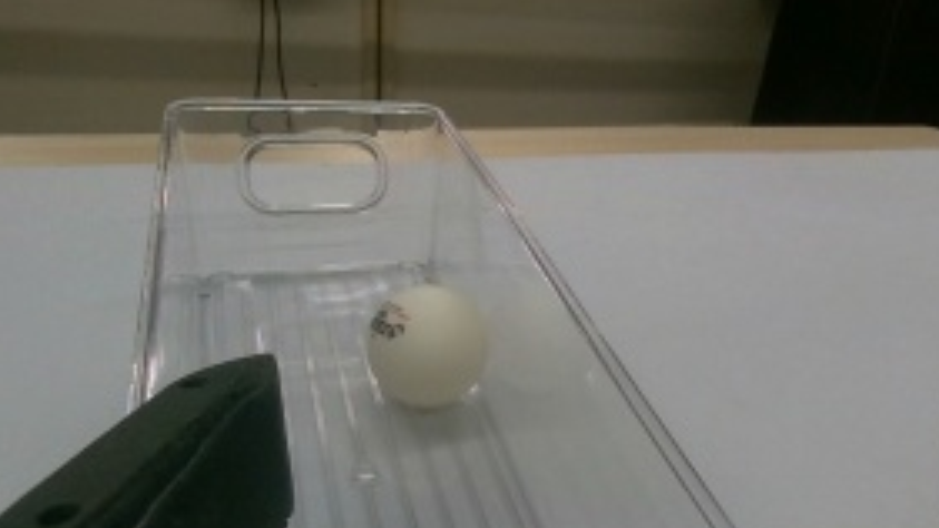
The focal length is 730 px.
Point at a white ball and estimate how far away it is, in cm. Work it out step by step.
Position in the image: (429, 325)
Edges: (427, 285), (427, 406)
Size in pixels = 406 - 285 = 121 px
Physical size: about 4.0 cm
Distance from the camera = focal length * physical size / size in pixels = 730 * 4.0 / 121 = 24.1 cm
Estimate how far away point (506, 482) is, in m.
0.232
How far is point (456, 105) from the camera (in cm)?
154.2
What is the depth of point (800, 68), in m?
1.369
